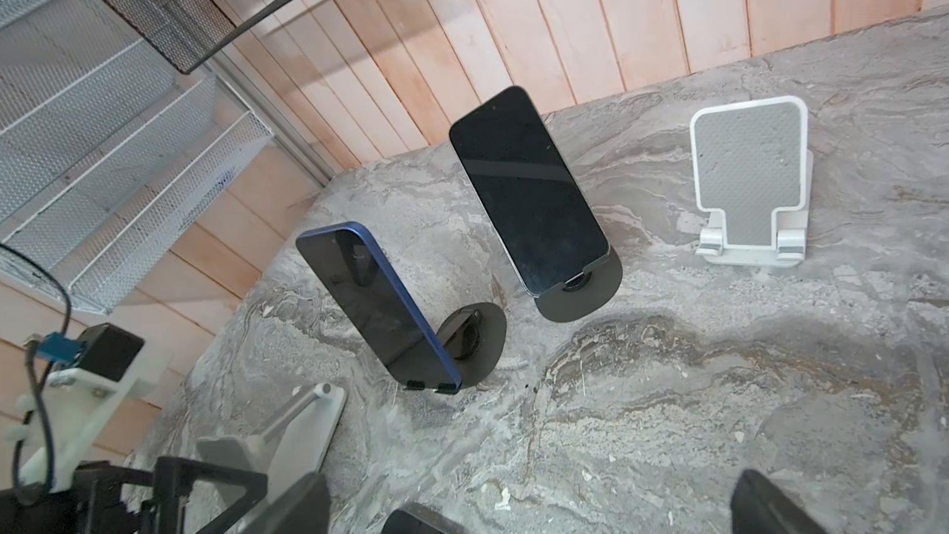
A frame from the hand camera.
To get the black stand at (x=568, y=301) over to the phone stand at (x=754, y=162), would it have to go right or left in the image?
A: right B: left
A: right

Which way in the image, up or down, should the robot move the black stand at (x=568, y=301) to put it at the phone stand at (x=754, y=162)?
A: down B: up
B: up

